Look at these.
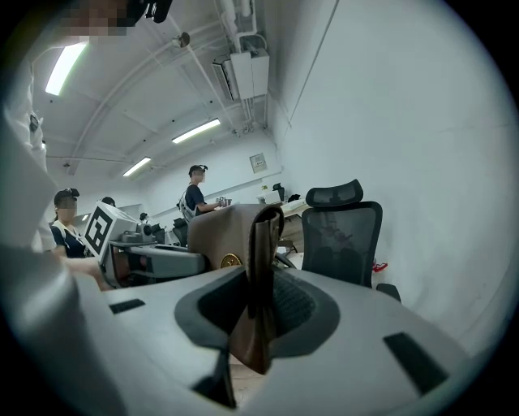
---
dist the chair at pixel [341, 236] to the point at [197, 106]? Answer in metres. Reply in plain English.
Straight line: 3.35 m.
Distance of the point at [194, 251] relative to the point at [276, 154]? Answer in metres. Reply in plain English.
approx 3.91 m
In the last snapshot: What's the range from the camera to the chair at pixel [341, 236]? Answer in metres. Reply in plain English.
About 0.64 m.
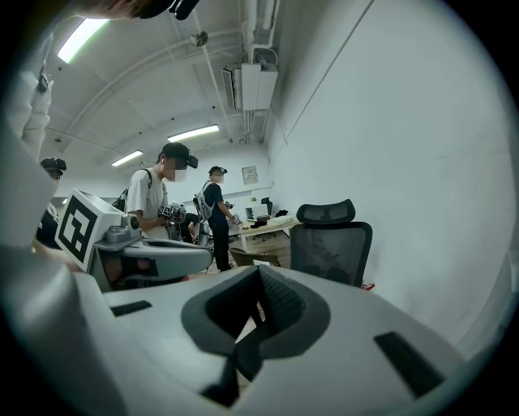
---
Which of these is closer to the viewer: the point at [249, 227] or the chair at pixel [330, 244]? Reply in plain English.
The chair at pixel [330, 244] is nearer.
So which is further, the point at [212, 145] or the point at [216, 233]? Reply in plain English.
The point at [212, 145].
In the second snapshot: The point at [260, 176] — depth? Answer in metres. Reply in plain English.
It's roughly 3.82 m from the lens.
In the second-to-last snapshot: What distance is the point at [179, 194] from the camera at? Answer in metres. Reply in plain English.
Its depth is about 3.95 m.
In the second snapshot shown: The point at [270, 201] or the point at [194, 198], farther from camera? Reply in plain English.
My answer is the point at [270, 201].
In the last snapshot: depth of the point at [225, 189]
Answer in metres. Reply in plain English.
3.76 m.
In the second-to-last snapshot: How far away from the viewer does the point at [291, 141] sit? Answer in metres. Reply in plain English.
I'd say 2.16 m.
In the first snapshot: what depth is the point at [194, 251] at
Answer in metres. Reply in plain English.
Roughly 0.15 m from the viewpoint.
